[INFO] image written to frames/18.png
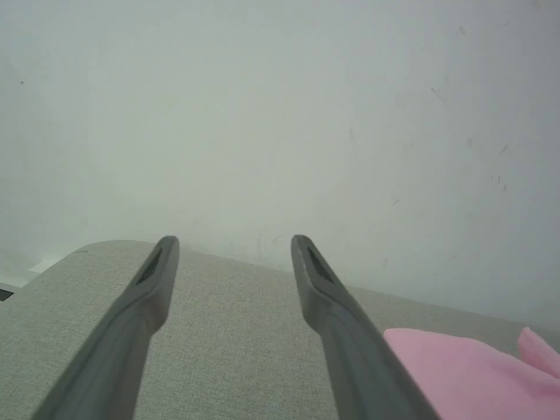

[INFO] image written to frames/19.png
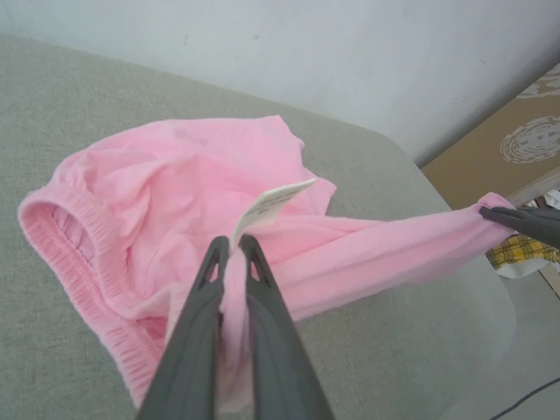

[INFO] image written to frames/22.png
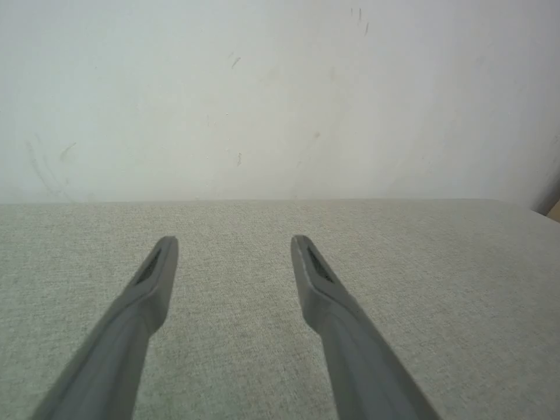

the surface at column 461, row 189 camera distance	0.77 m
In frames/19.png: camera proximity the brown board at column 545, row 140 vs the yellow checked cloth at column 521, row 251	the brown board
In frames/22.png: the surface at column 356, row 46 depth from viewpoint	0.42 m
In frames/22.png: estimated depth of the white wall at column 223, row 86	0.36 m
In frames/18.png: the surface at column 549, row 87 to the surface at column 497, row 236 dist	0.27 m
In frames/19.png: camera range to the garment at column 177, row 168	0.22 m
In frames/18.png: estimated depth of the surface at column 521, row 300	0.65 m
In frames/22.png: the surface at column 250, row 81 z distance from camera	0.37 m
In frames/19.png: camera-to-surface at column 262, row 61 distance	0.58 m
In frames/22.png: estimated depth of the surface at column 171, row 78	0.33 m
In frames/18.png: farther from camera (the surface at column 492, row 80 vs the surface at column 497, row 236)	the surface at column 497, row 236
